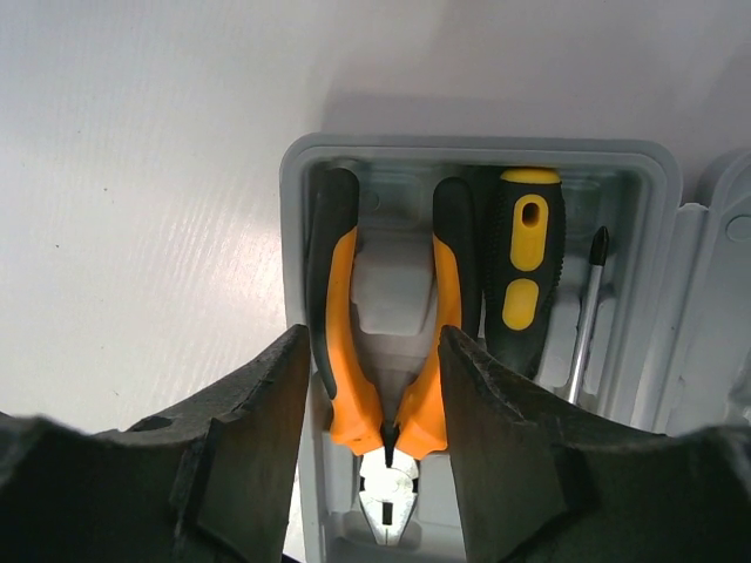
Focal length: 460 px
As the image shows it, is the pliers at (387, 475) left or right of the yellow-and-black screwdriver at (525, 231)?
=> left
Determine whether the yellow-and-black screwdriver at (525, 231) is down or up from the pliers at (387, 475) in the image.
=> up
